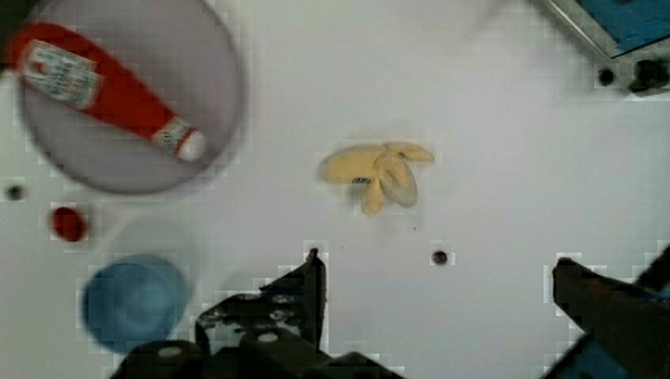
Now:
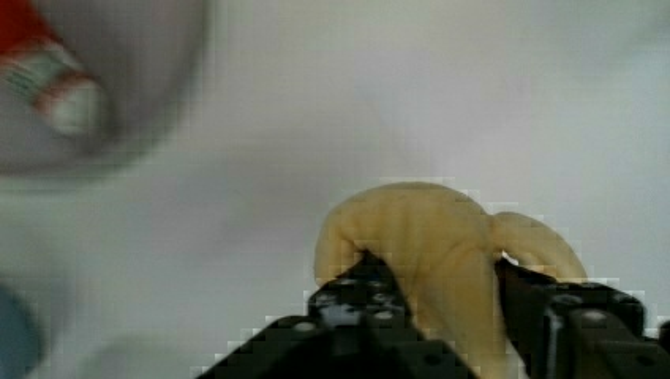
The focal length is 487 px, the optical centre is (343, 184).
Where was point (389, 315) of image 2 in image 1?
on the gripper
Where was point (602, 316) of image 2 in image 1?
on the gripper
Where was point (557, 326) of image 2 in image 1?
on the gripper
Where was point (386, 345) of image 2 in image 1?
on the gripper
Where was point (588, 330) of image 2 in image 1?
on the gripper
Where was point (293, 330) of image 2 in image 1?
on the gripper
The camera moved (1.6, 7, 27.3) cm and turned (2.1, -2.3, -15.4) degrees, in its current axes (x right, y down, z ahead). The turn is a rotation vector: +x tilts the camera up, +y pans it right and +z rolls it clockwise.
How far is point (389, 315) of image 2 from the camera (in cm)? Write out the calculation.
Same point in image 1: it moves with the camera, so can't triangulate
Depth ≈ 11.3 cm
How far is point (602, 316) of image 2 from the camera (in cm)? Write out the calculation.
Same point in image 1: it moves with the camera, so can't triangulate
Depth ≈ 11.2 cm
